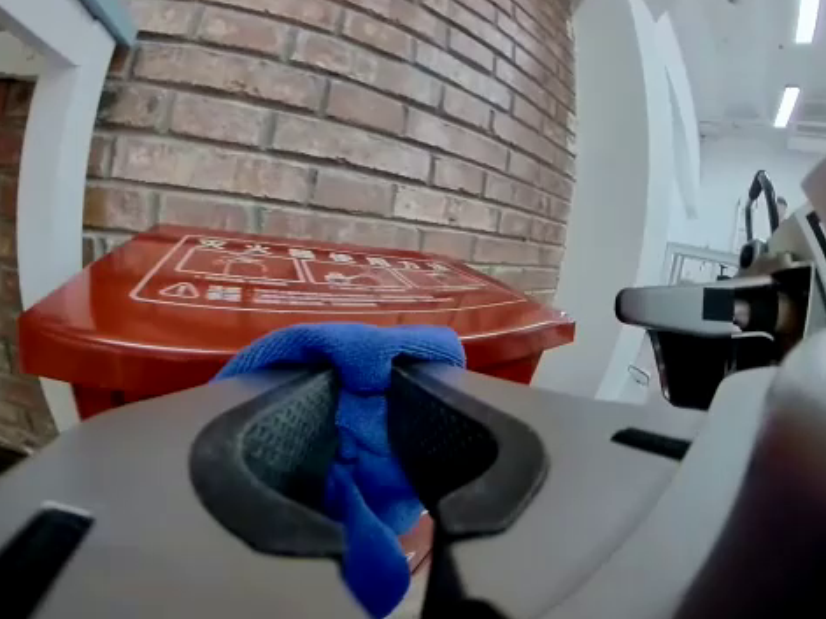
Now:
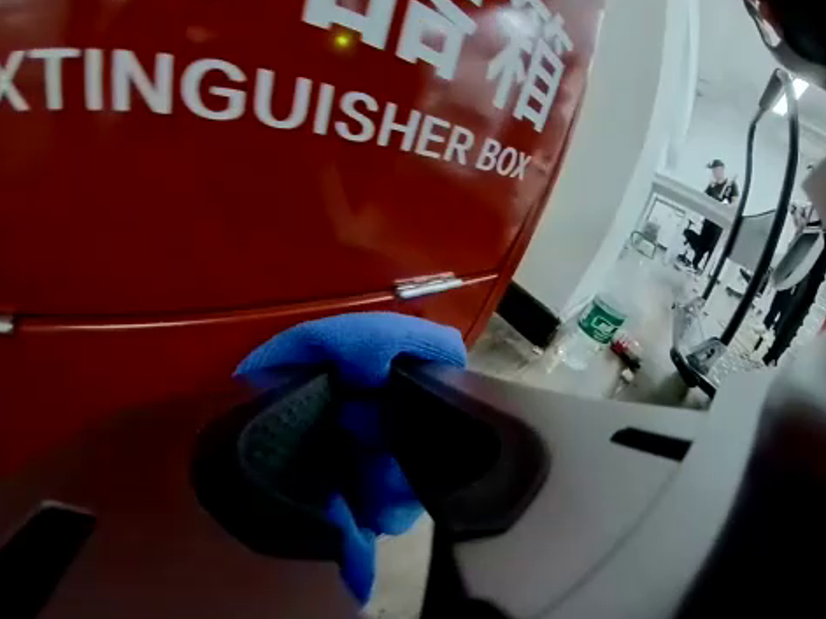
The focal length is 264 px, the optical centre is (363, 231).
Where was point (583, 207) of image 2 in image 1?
[584, 351]
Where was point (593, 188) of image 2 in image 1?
[592, 334]
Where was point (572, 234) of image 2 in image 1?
[577, 373]
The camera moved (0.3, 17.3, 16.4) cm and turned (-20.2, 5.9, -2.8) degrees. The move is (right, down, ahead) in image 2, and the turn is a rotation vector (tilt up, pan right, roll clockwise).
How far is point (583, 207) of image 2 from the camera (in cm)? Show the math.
Match in image 1: (584, 351)
Lens distortion: too large to triangulate
Depth: about 48.5 cm
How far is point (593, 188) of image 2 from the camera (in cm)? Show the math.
Match in image 1: (592, 334)
Lens distortion: too large to triangulate
Depth: about 46.2 cm
